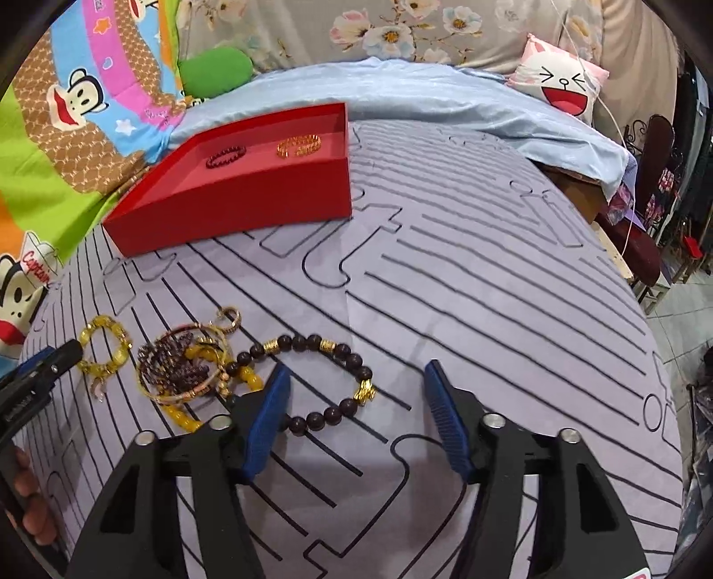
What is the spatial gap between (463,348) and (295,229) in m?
0.146

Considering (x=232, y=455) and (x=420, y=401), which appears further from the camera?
(x=420, y=401)

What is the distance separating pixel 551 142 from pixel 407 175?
446 mm

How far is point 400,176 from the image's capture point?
0.805 feet

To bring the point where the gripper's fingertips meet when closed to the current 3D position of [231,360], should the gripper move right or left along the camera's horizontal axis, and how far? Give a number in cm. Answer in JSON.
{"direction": "left", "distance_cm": 6.8}

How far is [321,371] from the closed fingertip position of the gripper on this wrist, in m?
0.020

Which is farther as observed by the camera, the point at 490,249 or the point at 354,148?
the point at 354,148

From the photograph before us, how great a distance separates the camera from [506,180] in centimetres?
24.0

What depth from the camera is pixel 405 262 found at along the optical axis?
0.566 feet

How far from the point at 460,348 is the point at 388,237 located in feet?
0.310

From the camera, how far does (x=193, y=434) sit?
0.065 m

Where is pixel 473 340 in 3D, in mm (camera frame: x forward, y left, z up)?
(135, -60, -22)

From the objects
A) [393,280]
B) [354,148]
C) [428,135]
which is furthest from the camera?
[428,135]

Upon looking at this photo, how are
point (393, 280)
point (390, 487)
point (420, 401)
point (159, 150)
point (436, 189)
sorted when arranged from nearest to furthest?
point (390, 487) < point (420, 401) < point (393, 280) < point (436, 189) < point (159, 150)

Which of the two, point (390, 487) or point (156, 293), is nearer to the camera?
point (390, 487)

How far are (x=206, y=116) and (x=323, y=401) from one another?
0.670 meters

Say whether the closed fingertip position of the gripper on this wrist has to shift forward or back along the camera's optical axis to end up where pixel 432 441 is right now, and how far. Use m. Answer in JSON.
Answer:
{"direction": "back", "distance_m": 0.023}

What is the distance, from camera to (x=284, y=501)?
3.65 inches

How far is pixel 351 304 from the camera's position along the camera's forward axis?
0.510 ft

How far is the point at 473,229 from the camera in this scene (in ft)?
0.623

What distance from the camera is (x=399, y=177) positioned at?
24.6 cm

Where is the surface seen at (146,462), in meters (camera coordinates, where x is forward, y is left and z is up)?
(0.049, 0.059, -0.045)

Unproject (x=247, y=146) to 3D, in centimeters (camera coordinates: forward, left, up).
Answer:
(34.8, 16.6, 23.2)

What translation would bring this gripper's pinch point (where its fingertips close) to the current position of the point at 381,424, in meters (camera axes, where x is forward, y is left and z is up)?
(-0.016, -0.009, -0.019)

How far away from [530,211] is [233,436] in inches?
10.38

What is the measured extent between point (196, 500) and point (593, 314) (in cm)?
21.8

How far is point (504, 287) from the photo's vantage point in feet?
0.507
